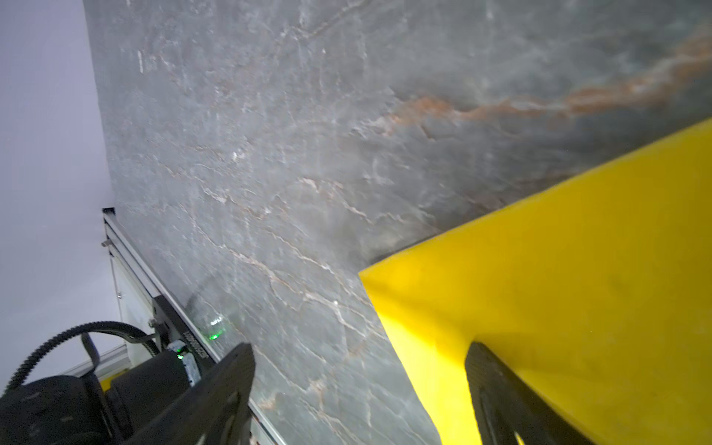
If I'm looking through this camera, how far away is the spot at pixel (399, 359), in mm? It's 115 millimeters away.
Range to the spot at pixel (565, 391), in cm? I'd say 7.9 centimeters.
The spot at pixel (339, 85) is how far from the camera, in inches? I'd say 4.3 inches.
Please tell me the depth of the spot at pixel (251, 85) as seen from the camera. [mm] Roughly 144 millimeters from the viewpoint.
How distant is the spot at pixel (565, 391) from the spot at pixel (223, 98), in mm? It's about 214 millimeters.
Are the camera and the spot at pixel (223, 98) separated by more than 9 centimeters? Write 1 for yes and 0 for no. 1
